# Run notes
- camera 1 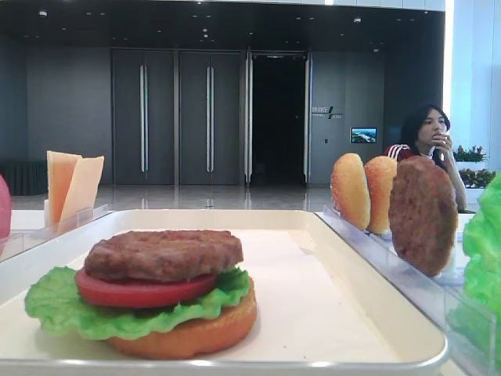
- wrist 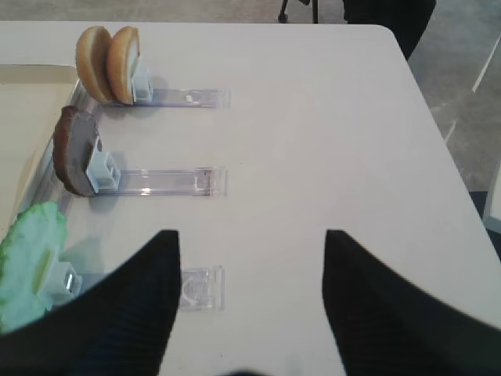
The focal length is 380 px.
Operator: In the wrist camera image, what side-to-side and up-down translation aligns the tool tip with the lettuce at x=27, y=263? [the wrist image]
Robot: For the TCP to aim directly at the lettuce at x=27, y=263, the required in-plane correction is 0.165 meters to the left and 0.096 meters down.
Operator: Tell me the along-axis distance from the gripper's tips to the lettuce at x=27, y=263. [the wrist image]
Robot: Moving straight along its axis, the tool tip reaches the level of the lettuce at x=27, y=263 after 0.137 meters.
